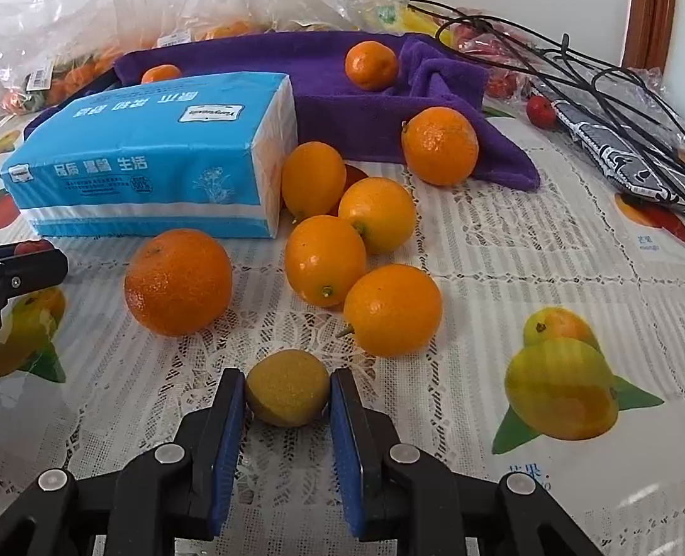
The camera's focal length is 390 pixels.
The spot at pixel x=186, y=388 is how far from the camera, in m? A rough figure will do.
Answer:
0.13
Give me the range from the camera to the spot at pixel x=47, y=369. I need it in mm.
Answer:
123
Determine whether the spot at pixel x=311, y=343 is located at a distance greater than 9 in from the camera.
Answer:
No
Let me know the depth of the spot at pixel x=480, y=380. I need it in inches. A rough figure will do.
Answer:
5
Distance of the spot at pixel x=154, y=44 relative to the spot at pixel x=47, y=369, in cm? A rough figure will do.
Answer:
43
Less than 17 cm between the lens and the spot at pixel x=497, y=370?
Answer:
Yes
